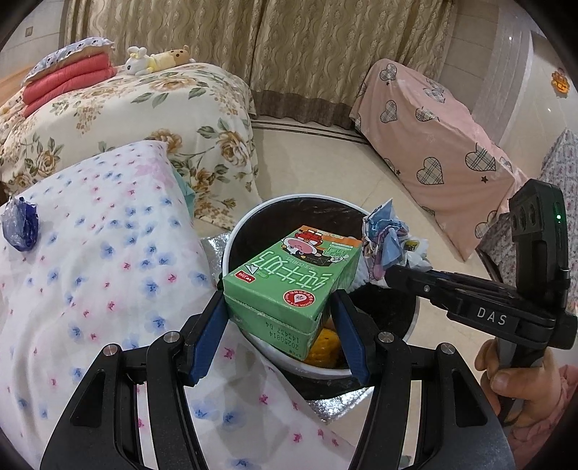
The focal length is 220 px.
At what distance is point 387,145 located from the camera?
1398 millimetres

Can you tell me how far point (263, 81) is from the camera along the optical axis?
147.0cm

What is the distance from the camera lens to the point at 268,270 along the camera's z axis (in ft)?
0.36

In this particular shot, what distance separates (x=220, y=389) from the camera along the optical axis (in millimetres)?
103

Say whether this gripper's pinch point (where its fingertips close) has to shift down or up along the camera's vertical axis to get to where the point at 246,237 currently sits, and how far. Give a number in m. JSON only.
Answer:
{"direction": "up", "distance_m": 0.035}

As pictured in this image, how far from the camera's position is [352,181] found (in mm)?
1249

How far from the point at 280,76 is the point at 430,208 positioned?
1.50 m

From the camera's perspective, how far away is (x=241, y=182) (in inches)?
29.91

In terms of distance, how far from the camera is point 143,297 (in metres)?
0.13

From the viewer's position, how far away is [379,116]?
4.640 ft

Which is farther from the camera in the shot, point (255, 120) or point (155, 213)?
point (255, 120)

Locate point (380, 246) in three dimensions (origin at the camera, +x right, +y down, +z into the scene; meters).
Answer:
(0.086, 0.007, 0.172)

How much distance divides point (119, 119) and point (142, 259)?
736 mm

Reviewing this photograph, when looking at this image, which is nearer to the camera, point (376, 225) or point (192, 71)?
point (376, 225)

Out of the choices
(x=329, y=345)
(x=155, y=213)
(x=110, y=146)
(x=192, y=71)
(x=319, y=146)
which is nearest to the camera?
(x=155, y=213)

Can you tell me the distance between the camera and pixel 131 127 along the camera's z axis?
0.57m

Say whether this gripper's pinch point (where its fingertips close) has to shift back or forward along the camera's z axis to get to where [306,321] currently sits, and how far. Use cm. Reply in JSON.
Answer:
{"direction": "back", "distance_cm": 4.3}

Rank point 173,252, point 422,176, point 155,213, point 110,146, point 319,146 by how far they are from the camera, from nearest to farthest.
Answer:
point 173,252, point 155,213, point 110,146, point 422,176, point 319,146

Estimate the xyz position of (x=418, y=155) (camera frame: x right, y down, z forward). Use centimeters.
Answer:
(89.3, -52.5, 114.9)

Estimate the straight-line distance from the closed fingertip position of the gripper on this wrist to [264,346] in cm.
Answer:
4.4

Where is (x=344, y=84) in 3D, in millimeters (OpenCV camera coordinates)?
(573, -1321, 1537)

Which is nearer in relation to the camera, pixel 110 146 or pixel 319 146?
pixel 110 146

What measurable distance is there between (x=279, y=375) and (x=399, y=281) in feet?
0.37

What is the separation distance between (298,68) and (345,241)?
1883 millimetres

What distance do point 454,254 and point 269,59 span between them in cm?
186.7

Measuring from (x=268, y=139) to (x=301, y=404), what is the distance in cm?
152.1

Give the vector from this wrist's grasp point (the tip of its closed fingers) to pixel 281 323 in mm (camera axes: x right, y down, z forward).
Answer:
(2, 3, -37)
